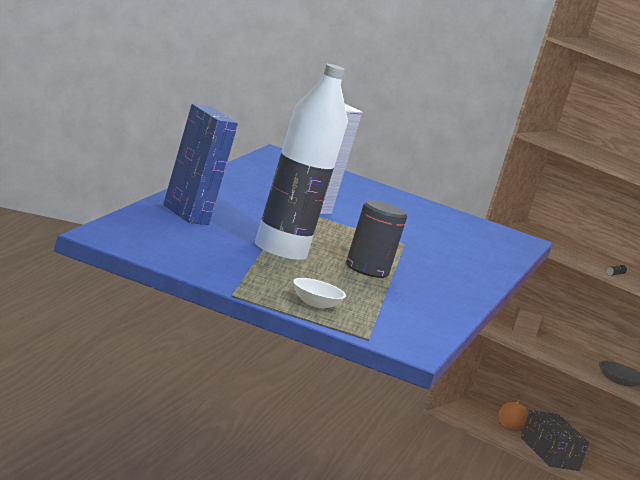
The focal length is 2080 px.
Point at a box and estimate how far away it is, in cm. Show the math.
Position in the image: (200, 164)
Opposite edges: (185, 219), (215, 110)
Apparent size = √((215 − 185)² + (219 − 110)²) = 113 px
Real size ≈ 18.3 cm
Distance from the camera = focal length × real size ÷ apparent size = 2080 × 18.3 ÷ 113 = 336.8 cm
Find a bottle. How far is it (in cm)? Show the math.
Position in the image: (304, 169)
Opposite edges: (279, 255), (335, 65)
Apparent size = √((335 − 279)² + (255 − 65)²) = 198 px
Real size ≈ 31.7 cm
Distance from the camera = focal length × real size ÷ apparent size = 2080 × 31.7 ÷ 198 = 333.0 cm
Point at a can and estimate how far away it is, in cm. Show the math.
Position in the image: (376, 239)
Opposite edges: (365, 274), (387, 203)
Apparent size = √((387 − 365)² + (274 − 203)²) = 74 px
Real size ≈ 12.0 cm
Distance from the camera = focal length × real size ÷ apparent size = 2080 × 12.0 ÷ 74 = 337.3 cm
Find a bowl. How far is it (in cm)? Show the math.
Position in the image: (318, 293)
Opposite edges: (295, 288), (342, 300)
Apparent size = √((342 − 295)² + (300 − 288)²) = 49 px
Real size ≈ 7.3 cm
Distance from the camera = focal length × real size ÷ apparent size = 2080 × 7.3 ÷ 49 = 309.9 cm
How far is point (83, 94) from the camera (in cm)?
558.8
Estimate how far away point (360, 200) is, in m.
3.88
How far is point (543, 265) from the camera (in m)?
5.06
